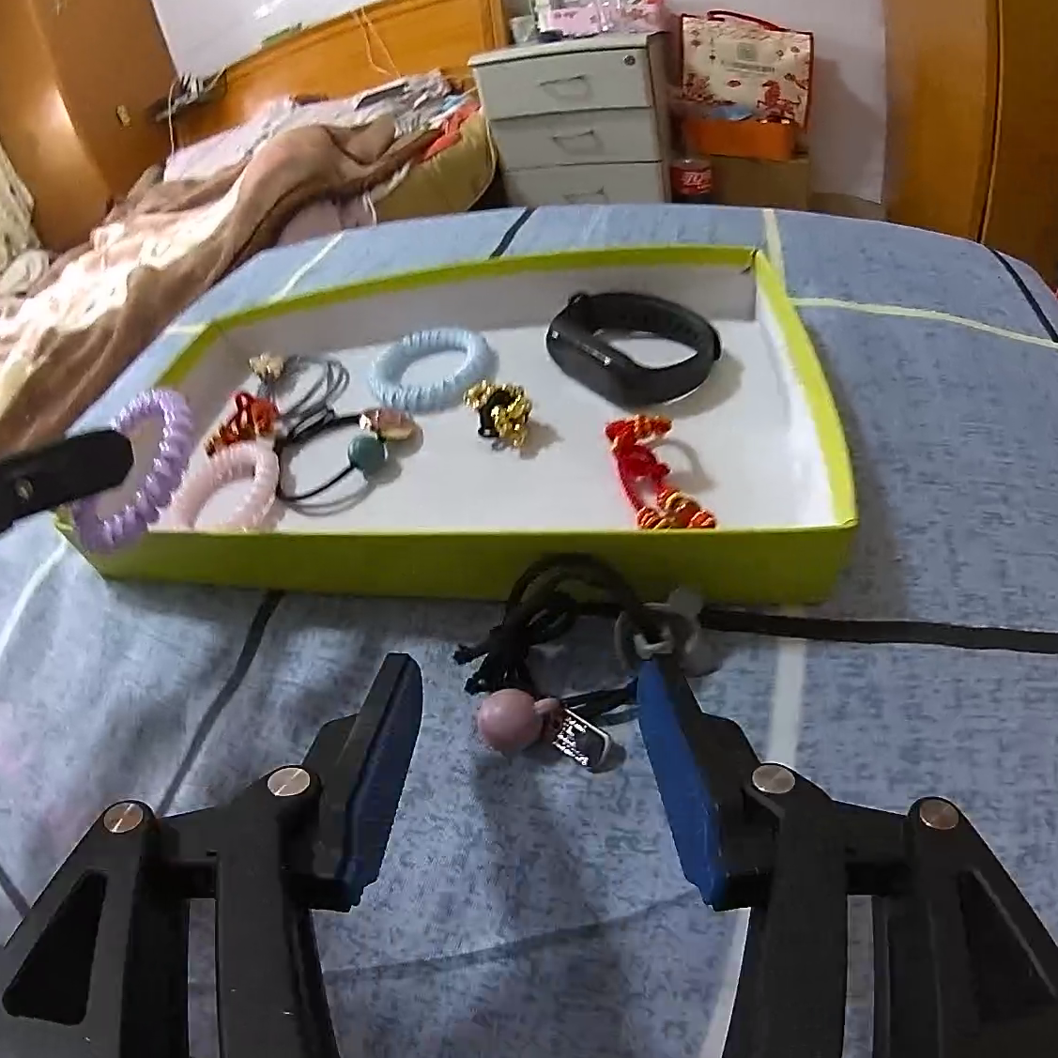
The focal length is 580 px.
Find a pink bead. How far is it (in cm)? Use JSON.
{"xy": [511, 718], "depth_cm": 12.7}
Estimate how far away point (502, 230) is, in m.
0.33
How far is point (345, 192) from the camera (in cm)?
82.8
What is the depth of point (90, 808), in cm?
13.4
